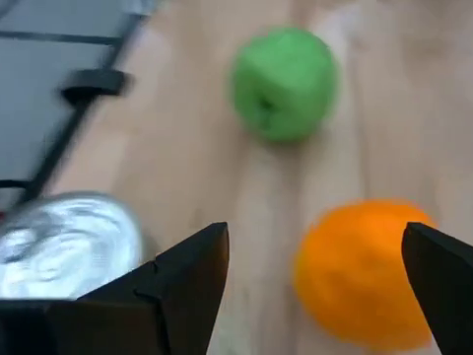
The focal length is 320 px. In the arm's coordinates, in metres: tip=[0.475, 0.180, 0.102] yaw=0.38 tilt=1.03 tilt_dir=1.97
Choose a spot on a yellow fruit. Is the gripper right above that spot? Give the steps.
Yellow fruit: pixel (353, 287)
Spot straight below the gripper: (312, 266)
Offset right in the picture ≈ 0.017 m
Offset up in the picture ≈ -0.010 m
Picture right, in the arm's axes = (cos(yaw), sin(yaw)) = (cos(0.38), sin(0.38)) = (0.929, 0.371)
Picture up, in the arm's axes = (-sin(yaw), cos(yaw)) = (-0.371, 0.929)
Move = offset right × picture right + offset up × picture up = 0.017 × (0.929, 0.371) + (-0.010) × (-0.371, 0.929) = (0.020, -0.003) m
New position = tip + move = (0.475, 0.180) + (0.020, -0.003) = (0.495, 0.177) m
Distance to move = √(0.020² + (-0.003)²) = 0.02022 m
Lined up (within 0.02 m)? 0.02022 ≥ 0.02, so no
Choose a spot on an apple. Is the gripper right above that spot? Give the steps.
Apple: pixel (285, 65)
Spot straight below the gripper: (312, 266)
Offset right in the picture ≈ -0.010 m
Offset up in the picture ≈ 0.118 m
Picture right, in the arm's axes = (cos(yaw), sin(yaw)) = (cos(0.38), sin(0.38)) = (0.929, 0.371)
Picture up, in the arm's axes = (-sin(yaw), cos(yaw)) = (-0.371, 0.929)
Move = offset right × picture right + offset up × picture up = -0.010 × (0.929, 0.371) + 0.118 × (-0.371, 0.929) = (-0.053, 0.106) m
New position = tip + move = (0.475, 0.180) + (-0.053, 0.106) = (0.422, 0.286) m
Distance to move = √((-0.053)² + 0.106²) = 0.119 m
Lined up (within 0.02 m)? 0.119 ≥ 0.02, so no
